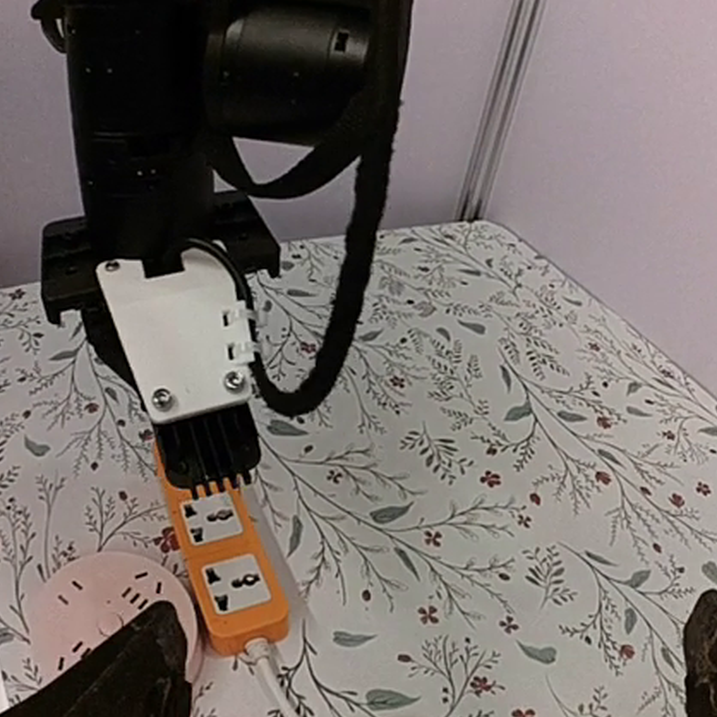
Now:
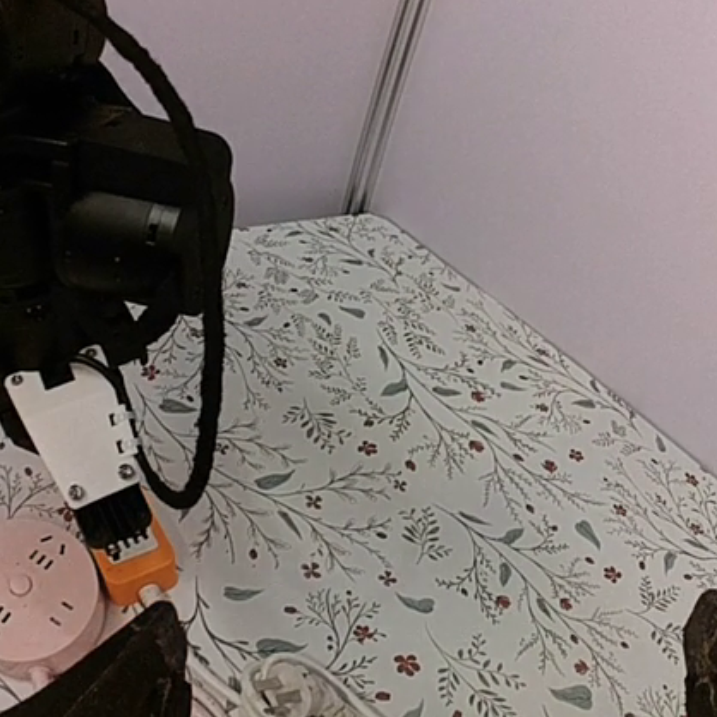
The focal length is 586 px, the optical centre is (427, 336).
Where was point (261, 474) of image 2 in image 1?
[377, 506]
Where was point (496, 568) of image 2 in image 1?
[621, 614]
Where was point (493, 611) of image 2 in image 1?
[616, 661]
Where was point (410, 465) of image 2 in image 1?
[535, 499]
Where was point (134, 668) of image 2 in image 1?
on the gripper
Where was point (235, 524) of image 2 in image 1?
[348, 561]
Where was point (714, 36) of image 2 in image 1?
out of view
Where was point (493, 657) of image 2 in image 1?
[614, 712]
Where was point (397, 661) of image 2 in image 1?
[514, 716]
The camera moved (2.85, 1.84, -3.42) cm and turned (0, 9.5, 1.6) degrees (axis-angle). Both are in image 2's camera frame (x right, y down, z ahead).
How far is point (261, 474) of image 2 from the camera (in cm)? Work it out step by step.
In image 1: (377, 506)
Lens distortion: too large to triangulate
Depth by eye ≈ 43.7 cm
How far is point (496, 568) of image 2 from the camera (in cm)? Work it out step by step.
In image 1: (621, 614)
Lens distortion: too large to triangulate
Depth by eye ≈ 42.7 cm
